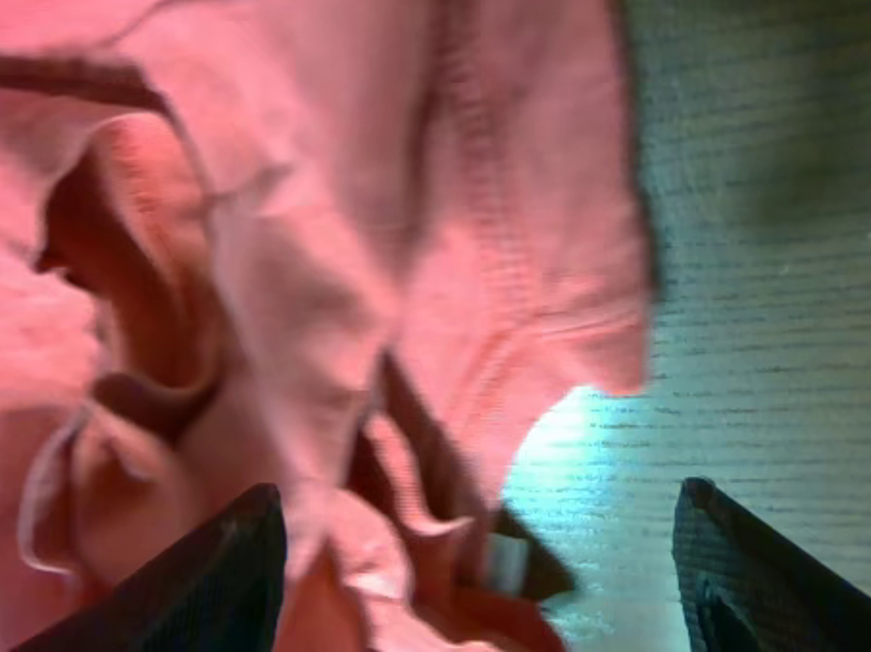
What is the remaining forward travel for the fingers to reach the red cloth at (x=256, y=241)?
about 5.2 centimeters

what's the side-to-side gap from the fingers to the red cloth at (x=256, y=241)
left 4.6 centimeters

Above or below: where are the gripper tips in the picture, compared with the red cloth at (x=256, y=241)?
below

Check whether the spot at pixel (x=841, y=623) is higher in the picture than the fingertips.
no

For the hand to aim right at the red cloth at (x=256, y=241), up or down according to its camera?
up

